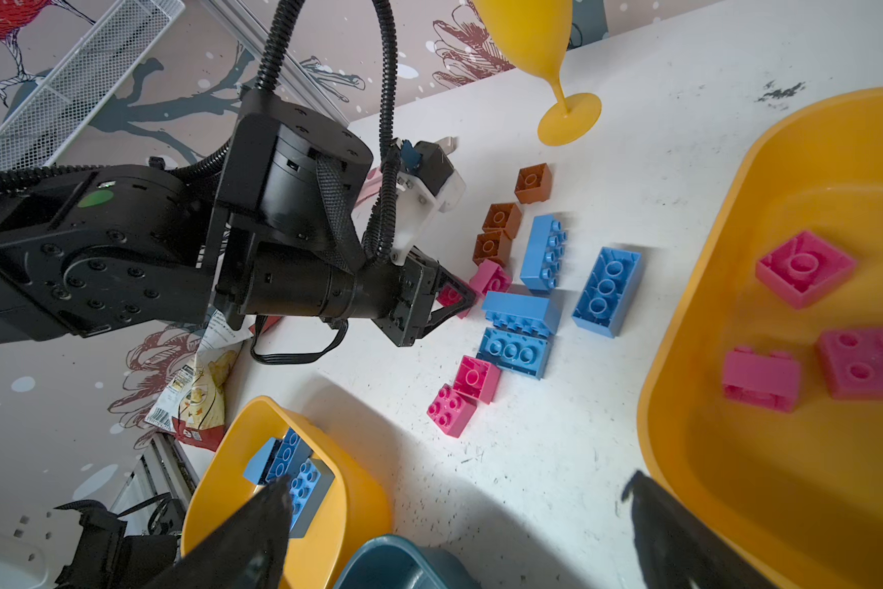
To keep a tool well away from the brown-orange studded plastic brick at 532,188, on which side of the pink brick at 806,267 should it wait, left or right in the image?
Right
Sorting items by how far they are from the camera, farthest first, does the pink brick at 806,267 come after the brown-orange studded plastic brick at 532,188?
Yes
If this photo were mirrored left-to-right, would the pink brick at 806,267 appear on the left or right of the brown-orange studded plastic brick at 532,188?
Left
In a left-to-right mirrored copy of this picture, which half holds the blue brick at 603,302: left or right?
Left
